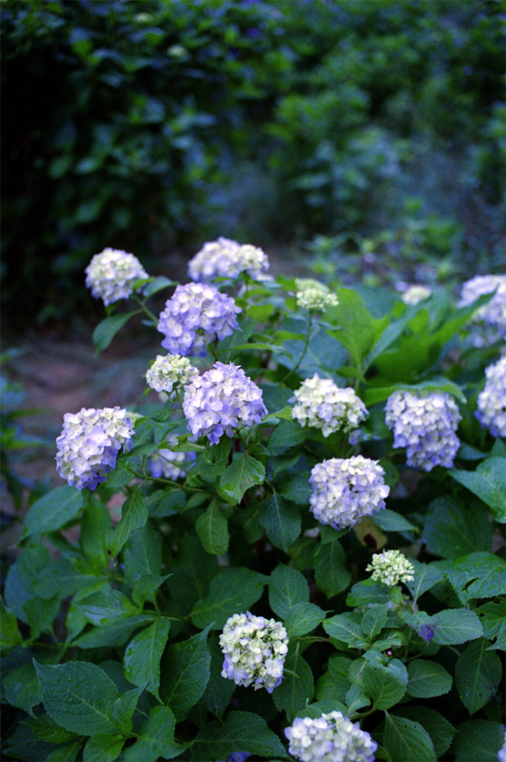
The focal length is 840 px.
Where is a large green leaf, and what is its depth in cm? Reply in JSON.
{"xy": [77, 696], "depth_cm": 113.9}
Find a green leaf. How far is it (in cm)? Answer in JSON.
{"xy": [185, 673], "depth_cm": 115.4}
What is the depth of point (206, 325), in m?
1.254
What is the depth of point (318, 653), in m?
1.339
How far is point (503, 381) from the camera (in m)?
1.379
